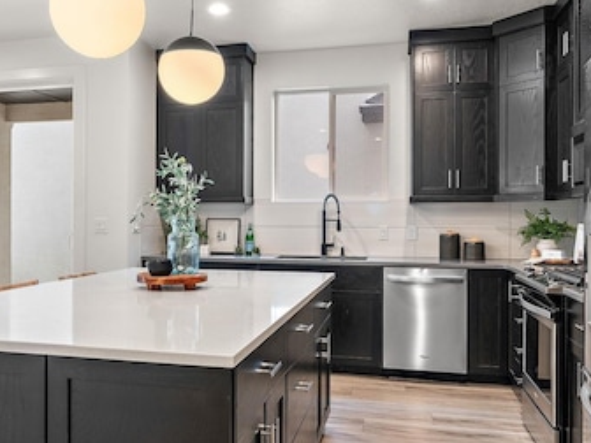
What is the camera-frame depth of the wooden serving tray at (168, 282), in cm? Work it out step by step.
Edges: (137, 279), (207, 280)
Actual size across the view: about 30.4 cm
Size in the image = sqrt((207 - 137)^2 + (280 - 279)^2) = 70 px
Focal length: about 600 px
Depth = focal length * actual size / size in the image = 600 * 30.4 / 70 = 260.6 cm
